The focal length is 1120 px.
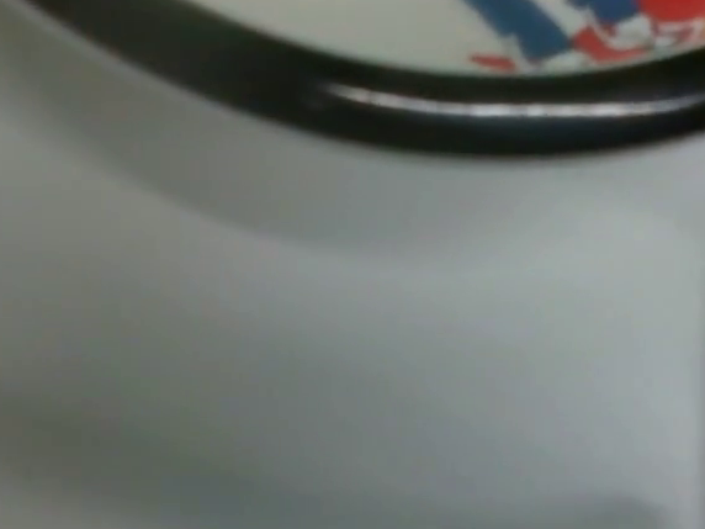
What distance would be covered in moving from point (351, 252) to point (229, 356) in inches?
0.74

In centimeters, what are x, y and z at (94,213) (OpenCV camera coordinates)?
(-2.9, -0.6, 13.4)

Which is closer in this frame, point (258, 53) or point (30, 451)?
point (258, 53)

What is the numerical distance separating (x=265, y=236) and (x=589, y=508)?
0.051 m

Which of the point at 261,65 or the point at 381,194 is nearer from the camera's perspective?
the point at 261,65

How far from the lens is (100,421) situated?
0.439 ft

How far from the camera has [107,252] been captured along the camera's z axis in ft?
0.440

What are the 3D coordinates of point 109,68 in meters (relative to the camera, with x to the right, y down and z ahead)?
(-0.027, -0.022, 0.135)

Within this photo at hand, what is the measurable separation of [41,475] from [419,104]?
7.3cm

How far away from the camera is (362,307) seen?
13.3cm

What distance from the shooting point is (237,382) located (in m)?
0.133

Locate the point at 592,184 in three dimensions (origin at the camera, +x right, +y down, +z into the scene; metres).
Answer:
(0.029, -0.010, 0.132)

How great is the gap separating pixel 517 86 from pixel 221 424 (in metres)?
0.063

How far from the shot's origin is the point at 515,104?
0.282 ft

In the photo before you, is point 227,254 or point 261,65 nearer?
point 261,65

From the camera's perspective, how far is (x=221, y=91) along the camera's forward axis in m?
0.085

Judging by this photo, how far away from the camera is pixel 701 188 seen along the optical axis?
0.132 meters

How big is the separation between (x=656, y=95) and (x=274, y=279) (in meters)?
0.059

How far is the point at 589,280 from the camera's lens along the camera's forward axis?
0.132 meters

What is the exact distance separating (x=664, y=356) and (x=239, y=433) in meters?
0.052

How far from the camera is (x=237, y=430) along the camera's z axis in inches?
5.24
